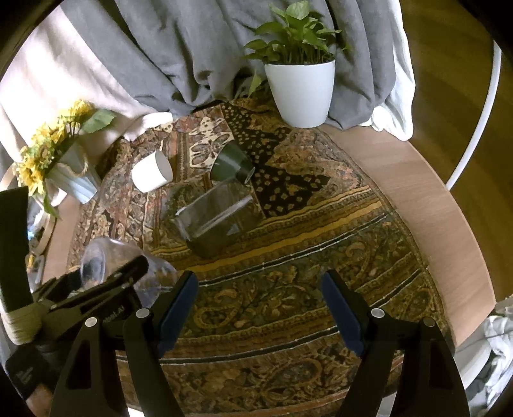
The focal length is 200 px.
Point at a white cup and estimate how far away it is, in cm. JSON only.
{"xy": [152, 171], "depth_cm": 31.0}
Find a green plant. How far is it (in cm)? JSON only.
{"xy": [301, 89], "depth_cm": 29.6}
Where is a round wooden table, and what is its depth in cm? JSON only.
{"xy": [416, 192], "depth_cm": 25.7}
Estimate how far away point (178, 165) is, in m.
0.387
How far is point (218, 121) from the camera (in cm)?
46.1
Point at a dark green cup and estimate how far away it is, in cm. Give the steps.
Location: (232, 163)
Edges: (216, 156), (251, 176)
Size in pixels = √((251 - 216)² + (176 - 156)²) = 40 px
True size ≈ 6.2 cm
Distance from the camera = focal length × true size / size in pixels = 200 × 6.2 / 40 = 31.0 cm
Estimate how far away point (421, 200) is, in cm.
24.7
